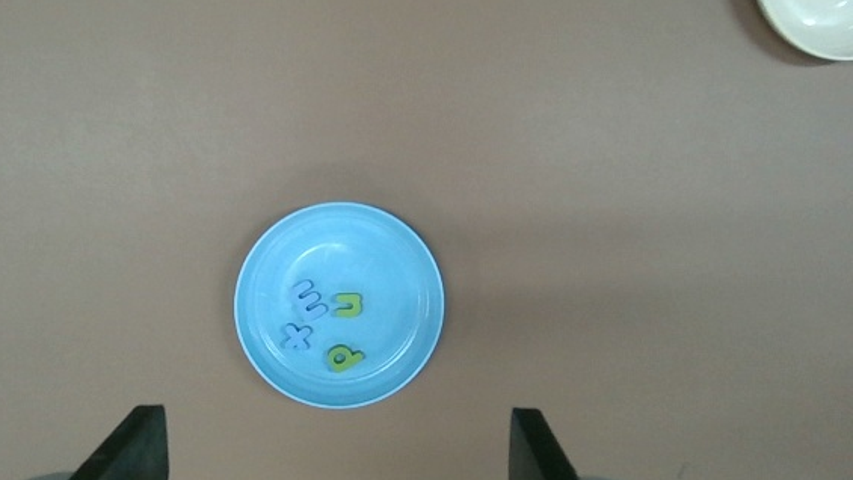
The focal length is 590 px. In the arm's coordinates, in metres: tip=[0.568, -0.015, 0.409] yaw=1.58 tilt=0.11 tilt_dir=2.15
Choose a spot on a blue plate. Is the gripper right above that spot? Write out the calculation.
Blue plate: pixel (337, 289)
Going straight down, the gripper lands at: (327, 272)
Offset right in the picture ~ 0.010 m
Offset up in the picture ~ -0.016 m
Picture right, in the arm's axes = (cos(yaw), sin(yaw)) = (cos(1.58), sin(1.58)) = (-0.009, 1.000)
Picture up, in the arm's axes = (-sin(yaw), cos(yaw)) = (-1.000, -0.009)
Move = offset right * picture right + offset up * picture up = 0.010 * (-0.009, 1.000) + (-0.016) * (-1.000, -0.009) = (0.016, 0.010) m
Target = tip + move = (0.568, -0.015) + (0.016, 0.010) = (0.584, -0.005) m
Length of the move = sqrt(0.016**2 + 0.010**2) = 0.019 m
Lined up (within 0.02 m)? 0.019 < 0.02, so yes
